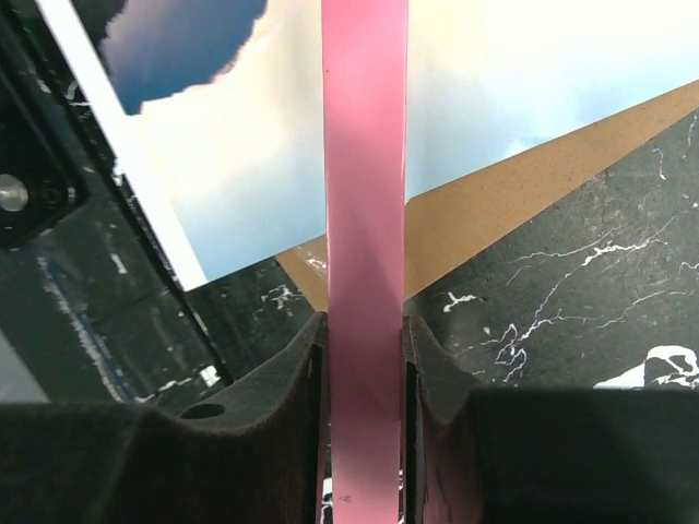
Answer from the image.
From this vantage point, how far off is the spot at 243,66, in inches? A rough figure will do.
9 in

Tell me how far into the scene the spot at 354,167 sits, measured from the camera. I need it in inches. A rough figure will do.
5 in

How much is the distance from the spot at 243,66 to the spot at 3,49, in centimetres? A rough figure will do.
13 cm

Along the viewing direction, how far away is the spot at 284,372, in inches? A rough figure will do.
4 in

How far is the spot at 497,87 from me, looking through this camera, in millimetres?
187 mm

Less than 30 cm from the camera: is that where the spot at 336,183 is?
yes

